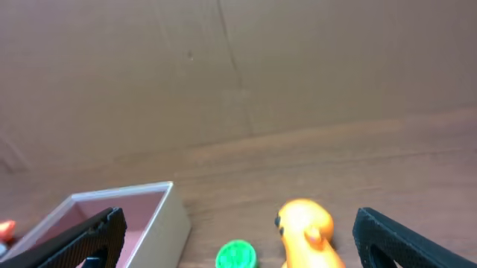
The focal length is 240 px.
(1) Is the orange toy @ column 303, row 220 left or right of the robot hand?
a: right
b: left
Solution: a
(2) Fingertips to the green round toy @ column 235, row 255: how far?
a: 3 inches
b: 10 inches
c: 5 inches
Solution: b
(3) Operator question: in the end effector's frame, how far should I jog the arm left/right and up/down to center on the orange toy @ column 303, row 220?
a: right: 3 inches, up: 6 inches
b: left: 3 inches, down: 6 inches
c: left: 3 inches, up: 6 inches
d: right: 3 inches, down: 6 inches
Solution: d
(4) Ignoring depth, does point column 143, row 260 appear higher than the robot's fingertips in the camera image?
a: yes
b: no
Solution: b
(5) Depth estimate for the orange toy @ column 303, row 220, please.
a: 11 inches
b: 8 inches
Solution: a
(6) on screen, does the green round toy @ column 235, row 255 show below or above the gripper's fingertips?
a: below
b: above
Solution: a
